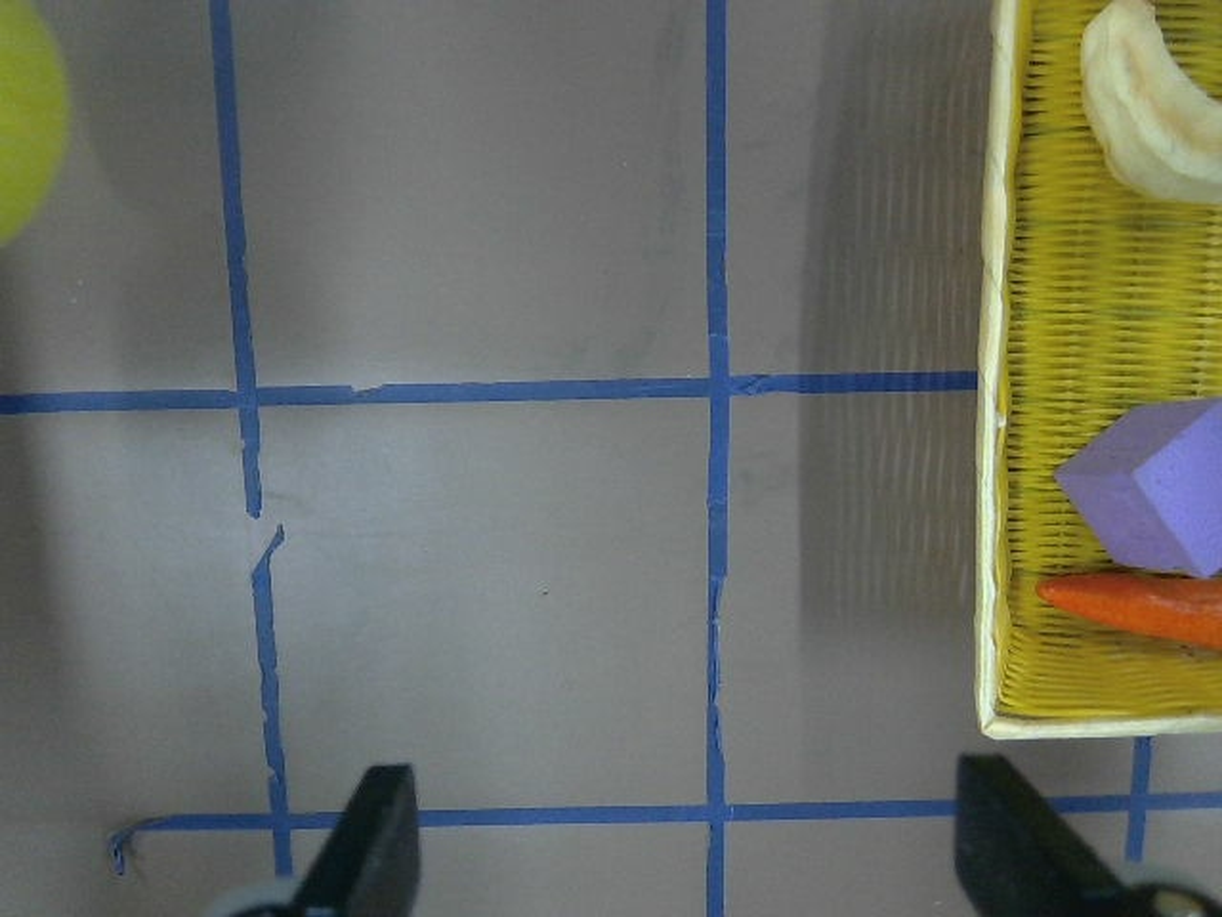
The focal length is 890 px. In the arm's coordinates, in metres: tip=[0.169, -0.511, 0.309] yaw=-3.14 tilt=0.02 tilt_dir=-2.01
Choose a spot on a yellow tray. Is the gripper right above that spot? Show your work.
Yellow tray: pixel (1100, 316)
Where the gripper would land: (638, 521)
Error right in the image ≈ 0.234 m
Error up in the image ≈ 0.102 m
Image right, in the arm's axes = (cos(yaw), sin(yaw)) = (cos(-3.14), sin(-3.14)) = (-1.000, -0.002)
Image up, in the arm's axes = (-sin(yaw), cos(yaw)) = (0.002, -1.000)
Move = error right × image right + error up × image up = 0.234 × (-1.000, -0.002) + 0.102 × (0.002, -1.000) = (-0.234, -0.102) m
New position = tip + move = (0.169, -0.511) + (-0.234, -0.102) = (-0.065, -0.613) m
Distance to move = √((-0.234)² + (-0.102)²) = 0.255 m
Lined up (within 0.02 m)? 0.255 ≥ 0.02, so no
